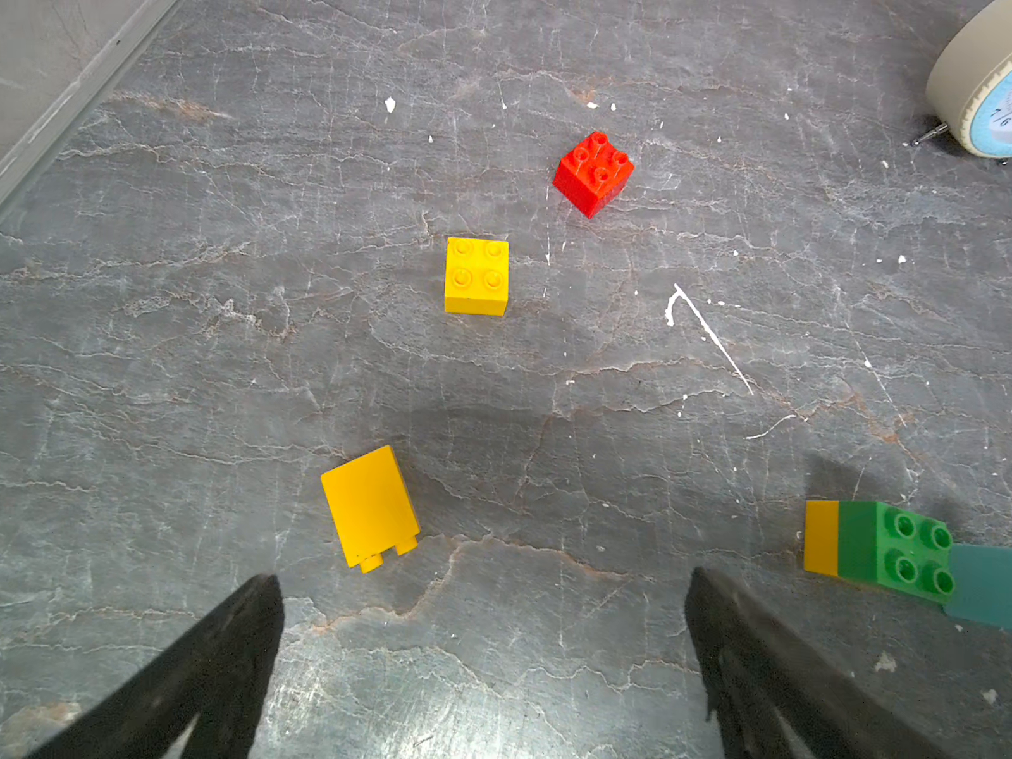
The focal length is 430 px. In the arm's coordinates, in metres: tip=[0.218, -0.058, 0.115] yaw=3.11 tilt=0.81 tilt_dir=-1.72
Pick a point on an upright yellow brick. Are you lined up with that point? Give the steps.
Upright yellow brick: at (475, 276)
Spot straight below the gripper: (456, 561)
Offset right in the image ≈ 0.005 m
Offset up in the image ≈ 0.124 m
Image right, in the arm's axes = (cos(yaw), sin(yaw)) = (cos(3.11), sin(3.11)) = (-1.000, 0.032)
Image up, in the arm's axes = (-sin(yaw), cos(yaw)) = (-0.032, -1.000)
Move = offset right × image right + offset up × image up = 0.005 × (-1.000, 0.032) + 0.124 × (-0.032, -1.000) = (-0.009, -0.124) m
Goal = tip + move = (0.218, -0.058) + (-0.009, -0.124) = (0.209, -0.182) m
Length of the move = √((-0.009)² + (-0.124)²) = 0.124 m
Lined up (within 0.02 m)? 0.124 ≥ 0.02, so no
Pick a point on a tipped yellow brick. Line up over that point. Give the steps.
Tipped yellow brick: at (367, 510)
Spot straight below the gripper: (456, 561)
Offset right in the image ≈ -0.039 m
Offset up in the image ≈ 0.021 m
Image right, in the arm's axes = (cos(yaw), sin(yaw)) = (cos(3.11), sin(3.11)) = (-1.000, 0.032)
Image up, in the arm's axes = (-sin(yaw), cos(yaw)) = (-0.032, -1.000)
Move = offset right × image right + offset up × image up = -0.039 × (-1.000, 0.032) + 0.021 × (-0.032, -1.000) = (0.038, -0.022) m
Goal = tip + move = (0.218, -0.058) + (0.038, -0.022) = (0.256, -0.080) m
Length of the move = √(0.038² + (-0.022)²) = 0.044 m
Already lined up (within 0.02 m)? 0.044 ≥ 0.02, so no
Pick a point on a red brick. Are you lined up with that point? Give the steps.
Red brick: at (595, 172)
Spot straight below the gripper: (456, 561)
Offset right in the image ≈ 0.071 m
Offset up in the image ≈ 0.187 m
Image right, in the arm's axes = (cos(yaw), sin(yaw)) = (cos(3.11), sin(3.11)) = (-1.000, 0.032)
Image up, in the arm's axes = (-sin(yaw), cos(yaw)) = (-0.032, -1.000)
Move = offset right × image right + offset up × image up = 0.071 × (-1.000, 0.032) + 0.187 × (-0.032, -1.000) = (-0.077, -0.185) m
Goal = tip + move = (0.218, -0.058) + (-0.077, -0.185) = (0.141, -0.243) m
Length of the move = √((-0.077)² + (-0.185)²) = 0.200 m
Lined up (within 0.02 m)? 0.200 ≥ 0.02, so no
